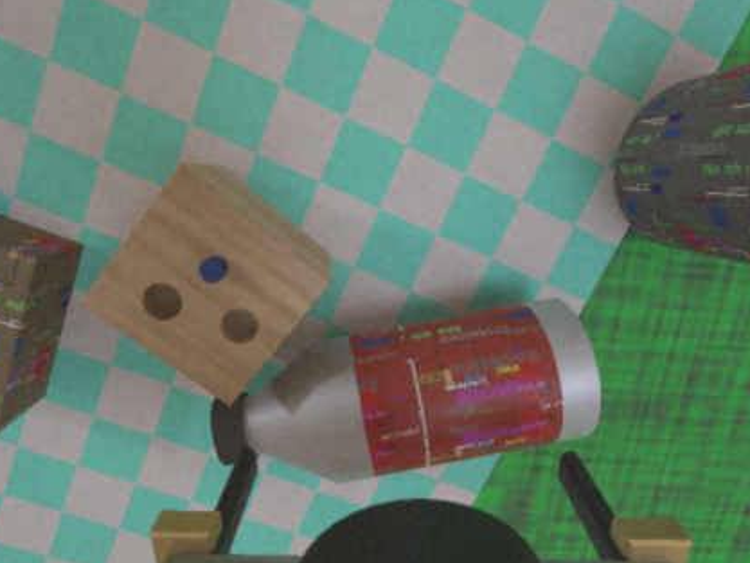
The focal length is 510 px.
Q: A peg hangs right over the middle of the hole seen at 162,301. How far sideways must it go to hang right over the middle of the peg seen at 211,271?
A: 2 centimeters
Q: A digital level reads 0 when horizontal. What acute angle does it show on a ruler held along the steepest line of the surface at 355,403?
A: 27 degrees
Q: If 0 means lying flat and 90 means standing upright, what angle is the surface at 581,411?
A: 11 degrees
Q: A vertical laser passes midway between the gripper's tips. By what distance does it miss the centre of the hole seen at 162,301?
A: 10 centimeters
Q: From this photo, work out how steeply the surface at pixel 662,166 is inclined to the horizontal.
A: 90 degrees
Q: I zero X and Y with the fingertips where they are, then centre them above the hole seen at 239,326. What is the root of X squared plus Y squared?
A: 7 centimeters
